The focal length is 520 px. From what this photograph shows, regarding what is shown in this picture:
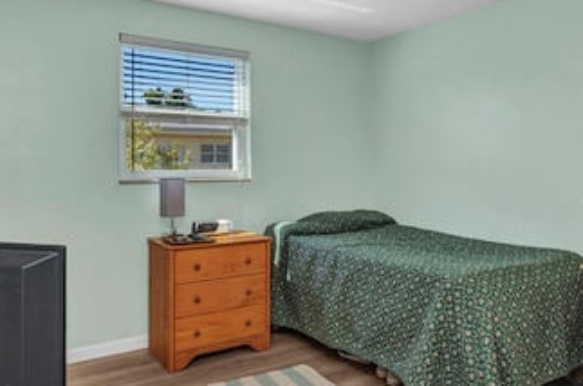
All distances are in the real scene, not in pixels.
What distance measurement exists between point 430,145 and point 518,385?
82.4 inches

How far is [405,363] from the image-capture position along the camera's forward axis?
2725mm

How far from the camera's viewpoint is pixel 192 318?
3330 mm

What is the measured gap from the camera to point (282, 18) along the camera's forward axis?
3918 mm

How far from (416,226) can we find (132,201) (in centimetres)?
219

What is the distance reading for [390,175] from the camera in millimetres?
4471

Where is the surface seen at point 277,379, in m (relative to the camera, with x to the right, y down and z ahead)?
(-0.07, 1.07, 3.12)

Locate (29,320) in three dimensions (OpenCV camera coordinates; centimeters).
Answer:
(-53, 25, 111)

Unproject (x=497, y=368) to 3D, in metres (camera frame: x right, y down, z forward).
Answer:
(0.92, 0.77, 2.31)

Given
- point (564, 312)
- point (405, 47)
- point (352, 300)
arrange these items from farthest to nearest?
point (405, 47) > point (352, 300) > point (564, 312)

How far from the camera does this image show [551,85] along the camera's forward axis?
316cm

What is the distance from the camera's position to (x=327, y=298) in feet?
11.1

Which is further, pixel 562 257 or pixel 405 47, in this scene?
pixel 405 47

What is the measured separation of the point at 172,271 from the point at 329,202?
65.2 inches

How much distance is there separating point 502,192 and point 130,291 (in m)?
2.61

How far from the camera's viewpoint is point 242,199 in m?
4.01

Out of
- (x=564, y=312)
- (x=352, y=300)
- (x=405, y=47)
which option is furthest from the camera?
(x=405, y=47)

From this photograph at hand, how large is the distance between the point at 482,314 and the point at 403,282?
51cm

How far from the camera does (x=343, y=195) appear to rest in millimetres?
4561

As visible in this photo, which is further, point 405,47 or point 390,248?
point 405,47

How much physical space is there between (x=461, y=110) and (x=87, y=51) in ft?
8.67

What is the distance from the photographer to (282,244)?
3.82 m

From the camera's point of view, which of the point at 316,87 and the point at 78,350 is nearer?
the point at 78,350
